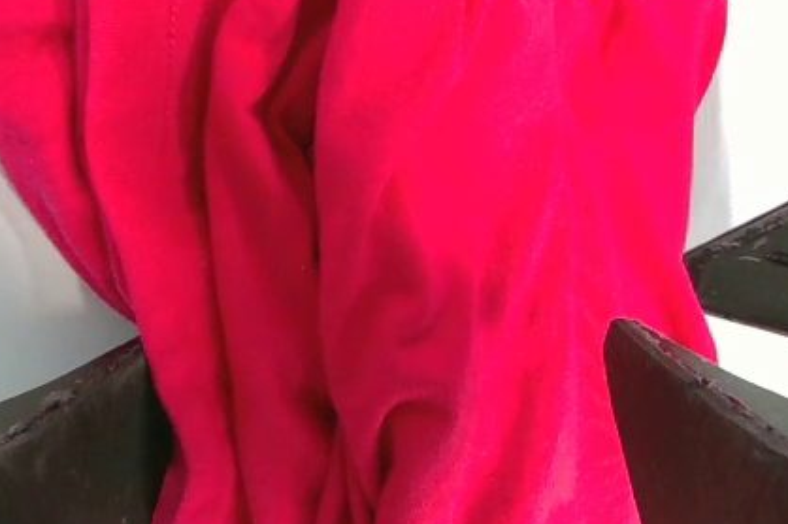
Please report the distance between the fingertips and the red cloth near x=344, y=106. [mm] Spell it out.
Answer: Forty-nine millimetres.
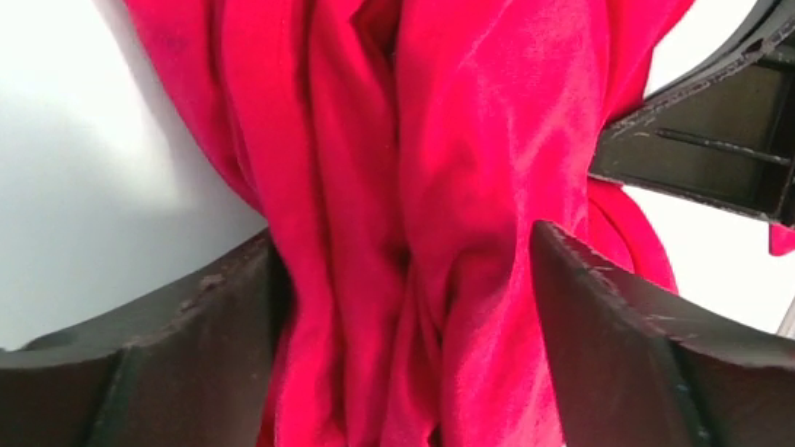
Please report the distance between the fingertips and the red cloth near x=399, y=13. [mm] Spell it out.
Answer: Fifty-six millimetres.
